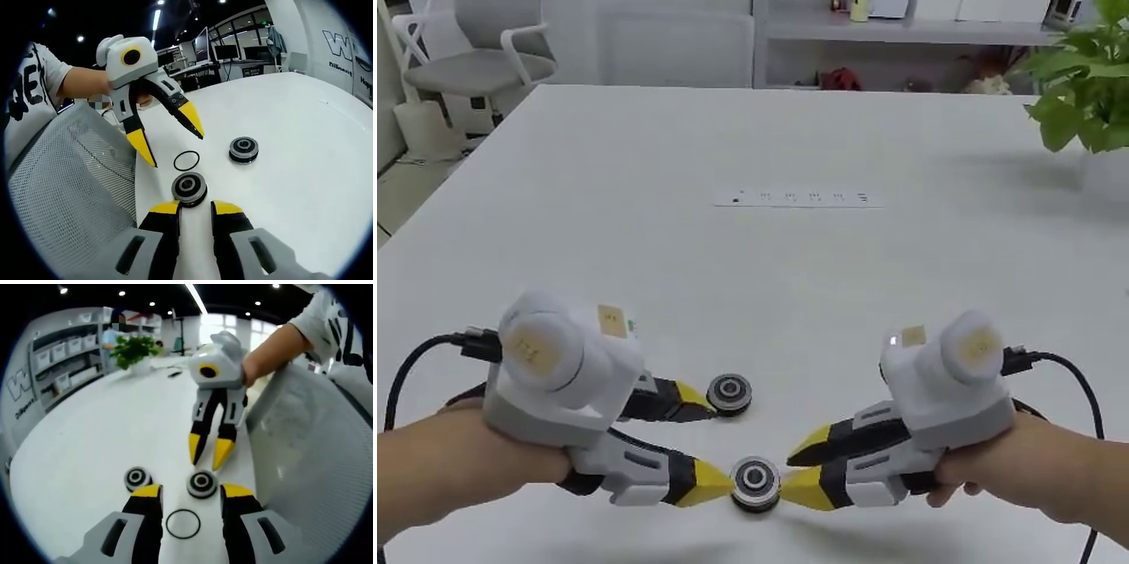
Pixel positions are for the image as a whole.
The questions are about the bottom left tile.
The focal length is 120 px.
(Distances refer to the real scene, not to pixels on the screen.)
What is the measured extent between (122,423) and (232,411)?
27.4cm

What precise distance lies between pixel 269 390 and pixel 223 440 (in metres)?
0.209

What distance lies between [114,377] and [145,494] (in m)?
1.082

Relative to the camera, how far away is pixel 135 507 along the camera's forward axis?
0.217 feet

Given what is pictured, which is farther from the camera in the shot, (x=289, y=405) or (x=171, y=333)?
(x=171, y=333)

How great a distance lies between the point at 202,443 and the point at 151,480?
0.098 m

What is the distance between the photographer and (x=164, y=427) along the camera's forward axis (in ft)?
0.922

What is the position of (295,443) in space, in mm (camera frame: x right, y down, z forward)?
(191, 31, 162)

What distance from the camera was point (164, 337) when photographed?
3673 mm

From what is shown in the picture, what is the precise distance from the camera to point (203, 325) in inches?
139.26

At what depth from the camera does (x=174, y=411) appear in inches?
13.50

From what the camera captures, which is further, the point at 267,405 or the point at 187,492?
the point at 267,405

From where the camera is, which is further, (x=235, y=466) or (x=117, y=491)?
(x=235, y=466)

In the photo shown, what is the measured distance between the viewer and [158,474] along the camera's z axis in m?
0.185

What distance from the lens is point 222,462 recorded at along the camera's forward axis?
0.165 m

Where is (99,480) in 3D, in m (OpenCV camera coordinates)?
(-0.159, 0.095, 0.162)

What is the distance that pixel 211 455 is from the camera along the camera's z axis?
0.215m
